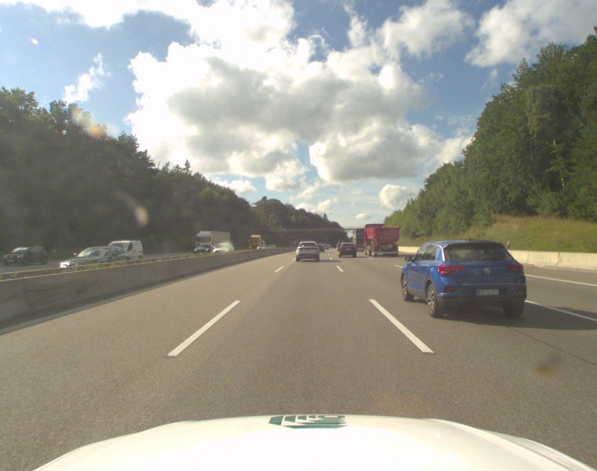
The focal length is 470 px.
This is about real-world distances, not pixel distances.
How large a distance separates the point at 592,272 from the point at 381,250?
1052 inches

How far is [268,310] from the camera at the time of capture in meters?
10.5

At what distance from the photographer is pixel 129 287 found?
15.7 m

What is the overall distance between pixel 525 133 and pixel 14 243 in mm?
64943

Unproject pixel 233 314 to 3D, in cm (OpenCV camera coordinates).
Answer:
(-141, 169, 1006)

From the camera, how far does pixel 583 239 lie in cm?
3075

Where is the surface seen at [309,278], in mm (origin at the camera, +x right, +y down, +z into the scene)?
(460, 1811, 19608)

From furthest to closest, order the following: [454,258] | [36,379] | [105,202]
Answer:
[105,202] > [454,258] > [36,379]

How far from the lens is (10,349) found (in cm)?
684

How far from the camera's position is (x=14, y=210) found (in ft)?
195

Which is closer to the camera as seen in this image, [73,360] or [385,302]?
[73,360]

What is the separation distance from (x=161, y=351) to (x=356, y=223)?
72.9m

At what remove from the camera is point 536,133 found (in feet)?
188

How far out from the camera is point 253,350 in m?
6.65

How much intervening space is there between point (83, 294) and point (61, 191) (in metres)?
60.7

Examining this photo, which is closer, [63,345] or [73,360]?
[73,360]

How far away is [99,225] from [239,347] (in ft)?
255

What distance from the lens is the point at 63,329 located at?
27.6 feet

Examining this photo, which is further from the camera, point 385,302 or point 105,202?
point 105,202

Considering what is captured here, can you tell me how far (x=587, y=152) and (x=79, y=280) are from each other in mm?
42321

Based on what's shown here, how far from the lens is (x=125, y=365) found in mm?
5851

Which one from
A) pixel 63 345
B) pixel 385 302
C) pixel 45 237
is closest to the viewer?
pixel 63 345

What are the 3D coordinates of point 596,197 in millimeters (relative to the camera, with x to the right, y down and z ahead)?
(25780, -3208, 40171)
